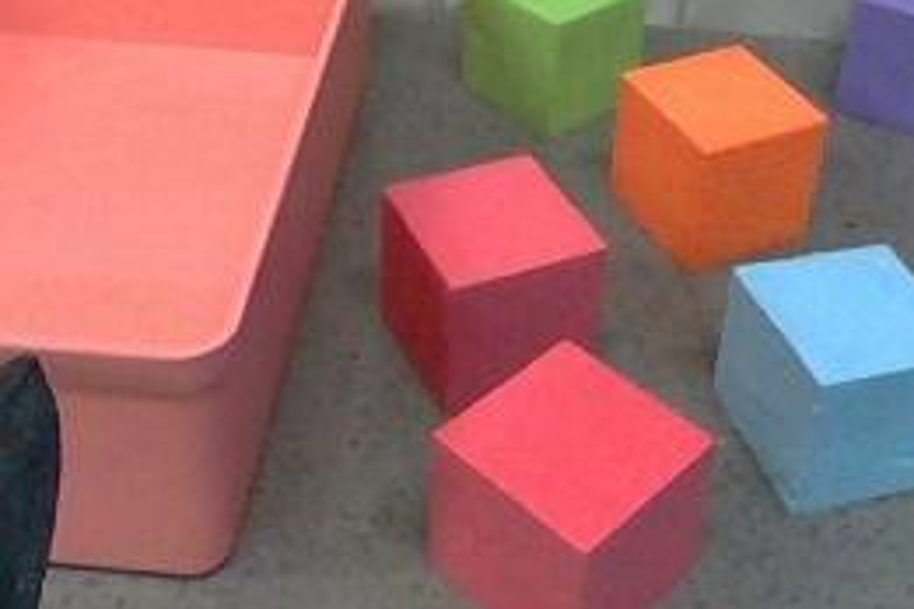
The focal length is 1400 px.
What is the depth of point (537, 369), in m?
0.424
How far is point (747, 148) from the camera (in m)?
0.534
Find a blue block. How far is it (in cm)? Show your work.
Location: (842, 372)
Endpoints: (820, 255), (875, 494)
Apparent size = √((875 − 820)² + (494 − 255)²) = 245 px
Real size ≈ 8.0 cm
Distance = focal length × real size ÷ apparent size = 1400 × 8.0 ÷ 245 = 45.7 cm
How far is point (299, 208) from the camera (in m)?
0.475
